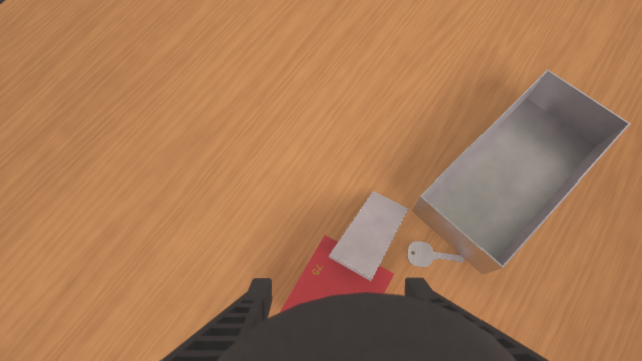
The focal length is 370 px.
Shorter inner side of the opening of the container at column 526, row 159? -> 9 centimeters
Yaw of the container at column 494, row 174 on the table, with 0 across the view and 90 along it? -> 43°
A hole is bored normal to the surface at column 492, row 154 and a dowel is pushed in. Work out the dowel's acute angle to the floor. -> 90°
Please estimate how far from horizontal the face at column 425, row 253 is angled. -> 0°
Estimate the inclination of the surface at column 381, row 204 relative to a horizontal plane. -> 32°
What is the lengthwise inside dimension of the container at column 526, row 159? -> 20 centimeters
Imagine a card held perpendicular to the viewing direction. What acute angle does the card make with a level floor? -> 21°
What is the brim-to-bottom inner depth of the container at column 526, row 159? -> 5 centimeters
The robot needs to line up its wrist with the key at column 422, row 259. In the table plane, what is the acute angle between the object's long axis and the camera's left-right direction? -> 9°
